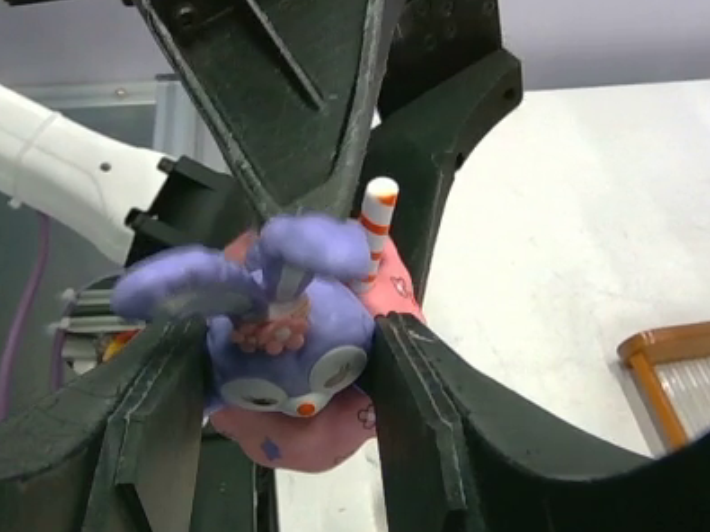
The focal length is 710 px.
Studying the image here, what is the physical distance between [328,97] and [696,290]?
52.7cm

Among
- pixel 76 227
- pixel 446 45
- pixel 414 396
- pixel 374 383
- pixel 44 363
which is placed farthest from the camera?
pixel 44 363

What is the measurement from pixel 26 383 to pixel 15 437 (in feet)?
1.603

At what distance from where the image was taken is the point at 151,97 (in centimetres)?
68.9

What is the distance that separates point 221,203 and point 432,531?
375mm

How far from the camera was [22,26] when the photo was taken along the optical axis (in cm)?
63.8

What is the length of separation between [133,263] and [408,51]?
0.278m

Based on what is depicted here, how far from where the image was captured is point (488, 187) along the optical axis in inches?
25.51

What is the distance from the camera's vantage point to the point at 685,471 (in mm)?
39

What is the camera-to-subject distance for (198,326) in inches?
5.12

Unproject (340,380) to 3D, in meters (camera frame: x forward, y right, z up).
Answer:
(0.132, -0.003, -0.021)

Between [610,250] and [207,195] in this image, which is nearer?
[207,195]

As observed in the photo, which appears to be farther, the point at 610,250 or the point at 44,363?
the point at 610,250

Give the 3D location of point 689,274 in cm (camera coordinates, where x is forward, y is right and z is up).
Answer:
(60.5, 27.3, -0.5)

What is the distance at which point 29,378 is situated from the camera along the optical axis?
0.517 metres

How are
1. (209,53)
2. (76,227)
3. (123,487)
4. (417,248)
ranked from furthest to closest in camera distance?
(76,227) > (417,248) > (209,53) > (123,487)

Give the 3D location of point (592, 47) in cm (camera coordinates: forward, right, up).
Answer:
(75.6, 25.1, 23.2)

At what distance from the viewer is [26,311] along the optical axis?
53.6 centimetres

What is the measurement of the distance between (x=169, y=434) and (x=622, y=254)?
56.7cm

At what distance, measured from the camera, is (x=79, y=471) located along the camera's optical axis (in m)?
0.067

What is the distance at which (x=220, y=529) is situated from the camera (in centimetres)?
46.5

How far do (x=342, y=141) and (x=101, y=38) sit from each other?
0.603 metres

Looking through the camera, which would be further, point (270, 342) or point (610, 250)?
point (610, 250)
